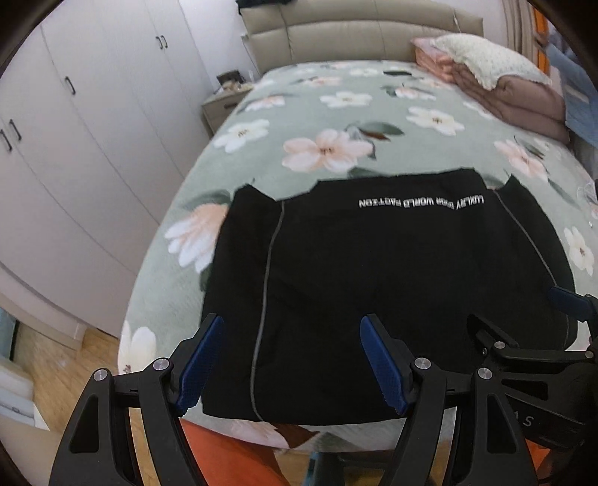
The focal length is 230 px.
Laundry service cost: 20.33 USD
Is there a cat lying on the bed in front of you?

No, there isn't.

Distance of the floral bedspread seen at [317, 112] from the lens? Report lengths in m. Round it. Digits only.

0.66

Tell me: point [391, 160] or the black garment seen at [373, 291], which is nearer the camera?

black garment seen at [373, 291]

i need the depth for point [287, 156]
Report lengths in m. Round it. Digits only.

0.52

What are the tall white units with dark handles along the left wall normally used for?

Storing clothes and belongings

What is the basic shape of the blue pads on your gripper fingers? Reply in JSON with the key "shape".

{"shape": "rectangular"}

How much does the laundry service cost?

The laundry service costs 20.33 USD.

